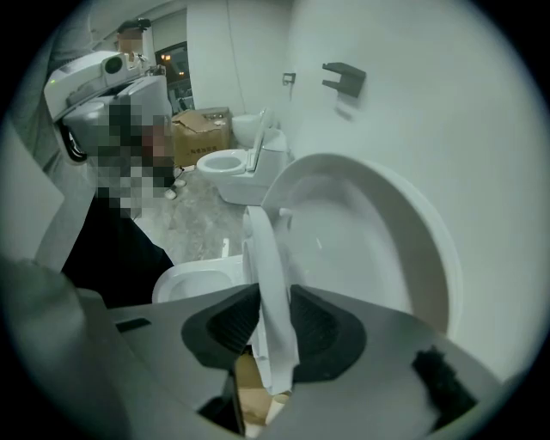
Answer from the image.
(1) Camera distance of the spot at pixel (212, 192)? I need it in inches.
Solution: 50.1 inches.
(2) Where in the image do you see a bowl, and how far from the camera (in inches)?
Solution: (190, 279), 19.3 inches
